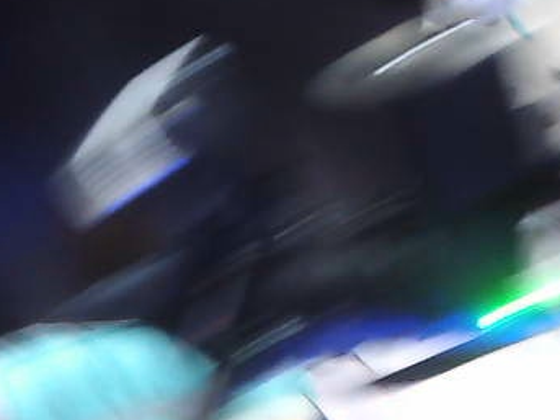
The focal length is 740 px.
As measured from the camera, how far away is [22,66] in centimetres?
42.5

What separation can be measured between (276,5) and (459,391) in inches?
18.61

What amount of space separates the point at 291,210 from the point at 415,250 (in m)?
0.060

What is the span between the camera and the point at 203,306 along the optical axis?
296 mm

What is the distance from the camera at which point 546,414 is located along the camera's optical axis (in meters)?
0.779

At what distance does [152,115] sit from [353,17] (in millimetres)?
320

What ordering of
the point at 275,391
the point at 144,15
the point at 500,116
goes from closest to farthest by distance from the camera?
the point at 500,116 < the point at 144,15 < the point at 275,391

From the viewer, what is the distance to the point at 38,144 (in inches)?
18.00

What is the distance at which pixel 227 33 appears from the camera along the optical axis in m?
0.496

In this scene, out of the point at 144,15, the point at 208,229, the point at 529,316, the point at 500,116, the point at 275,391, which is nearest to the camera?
the point at 500,116

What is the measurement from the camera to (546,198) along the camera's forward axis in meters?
0.243

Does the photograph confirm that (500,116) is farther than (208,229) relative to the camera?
No

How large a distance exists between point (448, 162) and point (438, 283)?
0.153ft

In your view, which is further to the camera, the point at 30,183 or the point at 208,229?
the point at 30,183

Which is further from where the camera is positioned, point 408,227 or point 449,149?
point 408,227

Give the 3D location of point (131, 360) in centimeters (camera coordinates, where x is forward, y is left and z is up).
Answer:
(64.1, 12.9, -13.1)

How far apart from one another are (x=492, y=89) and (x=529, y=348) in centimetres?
68.9

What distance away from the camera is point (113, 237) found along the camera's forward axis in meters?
0.531

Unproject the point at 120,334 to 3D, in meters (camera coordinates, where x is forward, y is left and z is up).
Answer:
(0.667, 0.145, -0.113)

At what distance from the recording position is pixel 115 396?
60.7cm

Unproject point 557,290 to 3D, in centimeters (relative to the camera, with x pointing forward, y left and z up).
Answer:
(25.4, -9.0, -2.6)

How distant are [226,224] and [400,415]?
0.506 metres

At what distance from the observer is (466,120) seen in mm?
238
